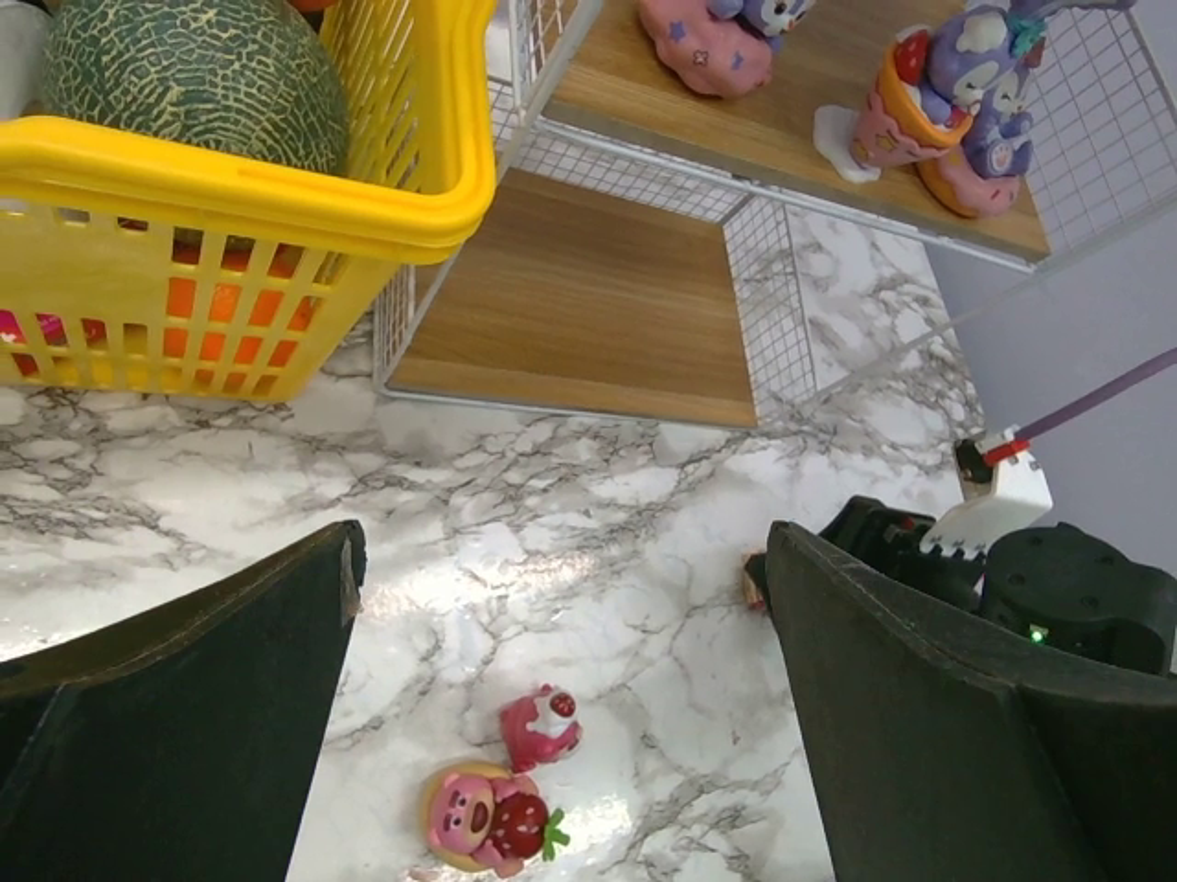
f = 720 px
Give your best guess for how wide the pink toy at column 541, row 730 is. [centimeters]

3.6

How far from the camera would you say the pink toy at column 541, row 730 is in centimeters?

37.4

